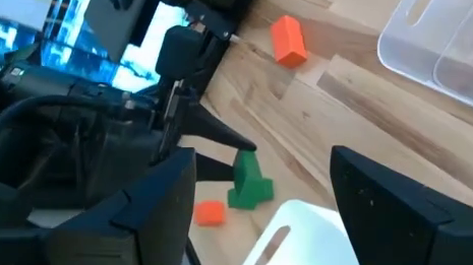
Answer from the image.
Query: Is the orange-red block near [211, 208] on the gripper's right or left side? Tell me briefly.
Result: Looks like left.
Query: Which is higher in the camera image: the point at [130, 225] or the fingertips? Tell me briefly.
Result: The fingertips are higher in the camera image.
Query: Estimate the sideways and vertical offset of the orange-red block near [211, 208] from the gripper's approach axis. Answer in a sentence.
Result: The gripper should go 4.7 cm to the left and 25.0 cm down.
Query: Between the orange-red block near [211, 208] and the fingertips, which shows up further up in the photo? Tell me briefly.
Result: The fingertips are further up in the photo.
